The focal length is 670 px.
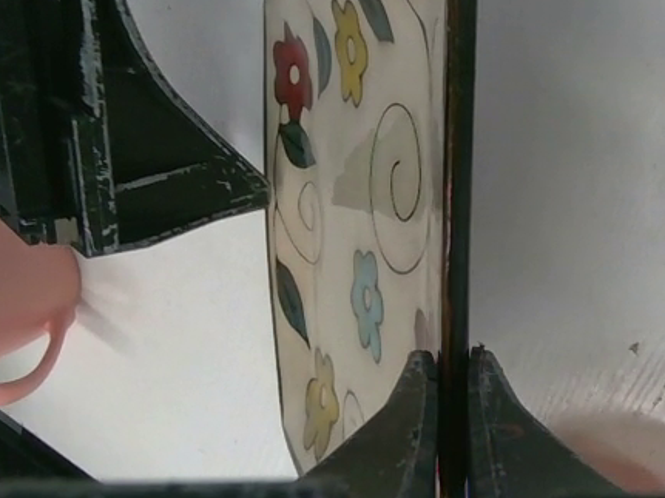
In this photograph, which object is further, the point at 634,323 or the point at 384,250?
the point at 634,323

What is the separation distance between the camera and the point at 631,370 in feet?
0.84

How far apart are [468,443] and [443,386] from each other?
0.03 m

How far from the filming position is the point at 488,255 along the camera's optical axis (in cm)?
28.2

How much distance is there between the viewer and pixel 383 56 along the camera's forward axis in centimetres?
18.2

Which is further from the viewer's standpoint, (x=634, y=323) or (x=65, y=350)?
(x=65, y=350)

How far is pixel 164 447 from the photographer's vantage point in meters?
0.40

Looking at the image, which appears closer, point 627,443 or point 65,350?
point 627,443

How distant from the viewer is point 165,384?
390 millimetres

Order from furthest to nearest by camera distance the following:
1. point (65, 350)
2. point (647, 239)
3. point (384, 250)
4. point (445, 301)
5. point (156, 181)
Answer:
point (65, 350) → point (156, 181) → point (647, 239) → point (384, 250) → point (445, 301)

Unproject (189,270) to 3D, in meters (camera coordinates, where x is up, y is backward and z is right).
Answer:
(-0.012, -0.369, -0.073)

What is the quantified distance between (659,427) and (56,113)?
9.90 inches

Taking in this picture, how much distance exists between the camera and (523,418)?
3.82 inches

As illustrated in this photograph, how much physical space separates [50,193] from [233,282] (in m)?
0.12

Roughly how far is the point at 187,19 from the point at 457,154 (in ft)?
0.84

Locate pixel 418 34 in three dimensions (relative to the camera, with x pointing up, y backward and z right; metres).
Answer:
(0.051, -0.160, 0.021)

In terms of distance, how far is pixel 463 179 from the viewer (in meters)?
0.13

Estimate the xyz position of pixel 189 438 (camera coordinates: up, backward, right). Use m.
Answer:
(-0.106, -0.387, -0.078)

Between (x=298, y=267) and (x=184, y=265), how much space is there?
0.362ft

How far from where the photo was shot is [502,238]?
277 mm

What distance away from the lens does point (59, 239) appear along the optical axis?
9.73 inches

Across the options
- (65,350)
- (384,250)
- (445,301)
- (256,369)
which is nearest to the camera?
(445,301)

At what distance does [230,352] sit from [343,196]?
0.548 feet
